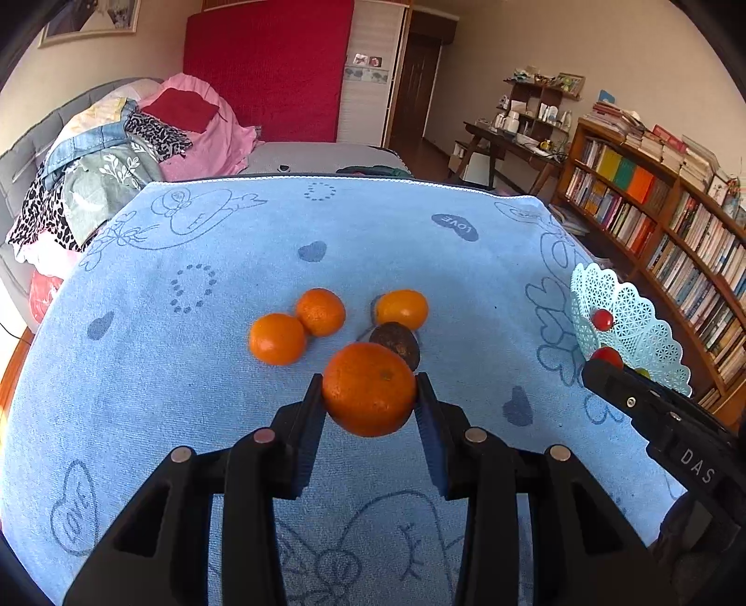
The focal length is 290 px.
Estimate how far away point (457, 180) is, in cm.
268.7
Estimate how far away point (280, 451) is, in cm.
7.4
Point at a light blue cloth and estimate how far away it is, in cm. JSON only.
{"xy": [141, 365], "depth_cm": 16.9}
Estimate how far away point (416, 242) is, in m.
0.341
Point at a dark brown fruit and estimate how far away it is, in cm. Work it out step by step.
Pixel: (392, 335)
Edges: (376, 326), (420, 356)
Size in the image = √((420 - 376)² + (356 - 326)²) = 53 px
Physical size ≈ 3.9 cm
Distance = focal length × physical size / size in the image = 290 × 3.9 / 53 = 21.3 cm
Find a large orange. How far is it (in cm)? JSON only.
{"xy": [369, 390], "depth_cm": 9.7}
